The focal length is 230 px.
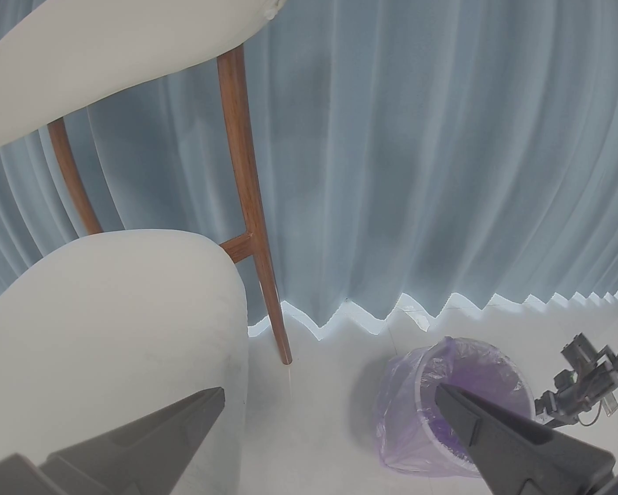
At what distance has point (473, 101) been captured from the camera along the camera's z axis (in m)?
0.367

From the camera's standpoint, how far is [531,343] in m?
0.538

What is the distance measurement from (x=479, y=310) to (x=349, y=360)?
22.26 inches

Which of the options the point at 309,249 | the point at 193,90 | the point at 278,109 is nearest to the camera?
the point at 193,90

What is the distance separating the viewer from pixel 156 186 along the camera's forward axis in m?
0.426

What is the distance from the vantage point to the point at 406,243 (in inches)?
18.62

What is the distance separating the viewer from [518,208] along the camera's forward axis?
19.67 inches

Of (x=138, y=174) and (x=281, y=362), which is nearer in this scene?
(x=138, y=174)

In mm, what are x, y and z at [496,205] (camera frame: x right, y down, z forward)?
(442, -115, 440)

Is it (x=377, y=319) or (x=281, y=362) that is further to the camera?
(x=377, y=319)

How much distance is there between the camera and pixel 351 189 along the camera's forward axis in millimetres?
437

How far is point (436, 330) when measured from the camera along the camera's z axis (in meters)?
0.657

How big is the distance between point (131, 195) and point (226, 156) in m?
0.215

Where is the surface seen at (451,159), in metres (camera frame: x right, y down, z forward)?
(0.312, -0.205, 0.441)

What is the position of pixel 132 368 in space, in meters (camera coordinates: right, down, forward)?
(-0.106, 0.067, 0.103)

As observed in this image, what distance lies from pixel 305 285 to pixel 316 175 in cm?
28.2

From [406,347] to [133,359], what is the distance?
69.7 centimetres

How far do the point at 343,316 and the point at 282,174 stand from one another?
1.500 feet

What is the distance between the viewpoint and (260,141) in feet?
1.398

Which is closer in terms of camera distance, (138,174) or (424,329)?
(138,174)

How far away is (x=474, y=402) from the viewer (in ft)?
0.186

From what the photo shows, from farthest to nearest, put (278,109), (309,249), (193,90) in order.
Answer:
(309,249) > (278,109) > (193,90)

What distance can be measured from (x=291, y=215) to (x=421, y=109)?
32.0cm
